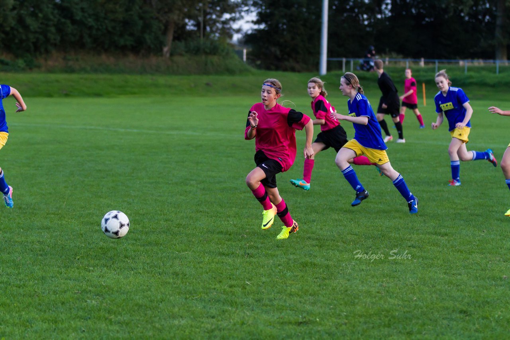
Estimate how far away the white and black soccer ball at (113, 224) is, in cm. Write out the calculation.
Edges: (100, 224), (129, 224)
Actual span ≈ 27.9 cm
Span in pixels = 129 − 100 = 29 px
Focal length ≈ 1200 px
Depth = focal length × actual span / span in pixels = 1200 × 27.9 / 29 = 1154.5 cm
